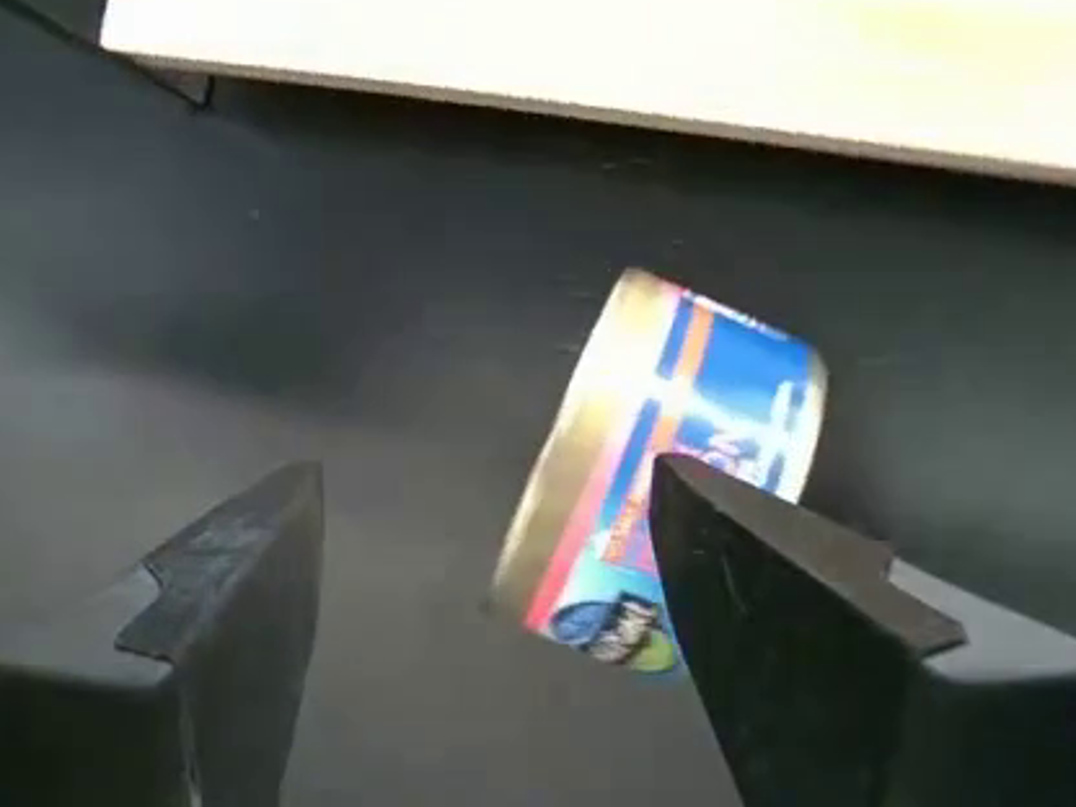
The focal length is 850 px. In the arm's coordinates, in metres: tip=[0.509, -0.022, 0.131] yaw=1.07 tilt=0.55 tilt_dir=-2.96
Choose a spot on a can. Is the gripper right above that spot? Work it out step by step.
Can: pixel (699, 384)
Where the gripper would land: (570, 462)
Error right in the picture ~ 0.022 m
Error up in the picture ~ 0.014 m
Picture right, in the arm's axes = (cos(yaw), sin(yaw)) = (cos(1.07), sin(1.07)) = (0.480, 0.877)
Picture up, in the arm's axes = (-sin(yaw), cos(yaw)) = (-0.877, 0.480)
Move = error right * picture right + error up * picture up = 0.022 * (0.480, 0.877) + 0.014 * (-0.877, 0.480) = (-0.002, 0.026) m
New position = tip + move = (0.509, -0.022) + (-0.002, 0.026) = (0.507, 0.004) m
Distance to move = sqrt((-0.002)**2 + 0.026**2) = 0.026 m
Lined up (within 0.02 m)? 0.026 >= 0.02, so no
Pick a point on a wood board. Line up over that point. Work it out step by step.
Wood board: pixel (953, 21)
Where the gripper would land: (570, 462)
Error right in the picture ~ 0.072 m
Error up in the picture ~ 0.091 m
Picture right, in the arm's axes = (cos(yaw), sin(yaw)) = (cos(1.07), sin(1.07)) = (0.480, 0.877)
Picture up, in the arm's axes = (-sin(yaw), cos(yaw)) = (-0.877, 0.480)
Move = error right * picture right + error up * picture up = 0.072 * (0.480, 0.877) + 0.091 * (-0.877, 0.480) = (-0.045, 0.107) m
New position = tip + move = (0.509, -0.022) + (-0.045, 0.107) = (0.464, 0.085) m
Distance to move = sqrt((-0.045)**2 + 0.107**2) = 0.116 m
Lined up already (within 0.02 m)? 0.116 >= 0.02, so no
